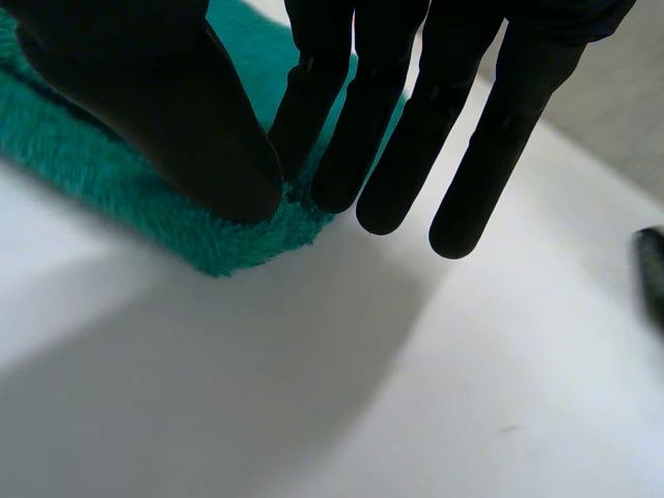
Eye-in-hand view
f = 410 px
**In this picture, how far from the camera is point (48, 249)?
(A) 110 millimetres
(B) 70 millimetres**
(A)

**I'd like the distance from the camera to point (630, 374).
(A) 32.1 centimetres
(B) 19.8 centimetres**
(B)

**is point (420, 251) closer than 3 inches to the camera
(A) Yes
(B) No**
(B)

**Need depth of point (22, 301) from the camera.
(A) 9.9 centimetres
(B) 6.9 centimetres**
(A)

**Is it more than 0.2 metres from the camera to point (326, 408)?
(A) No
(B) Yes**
(A)

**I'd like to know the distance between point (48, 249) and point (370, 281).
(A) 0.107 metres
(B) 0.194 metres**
(A)

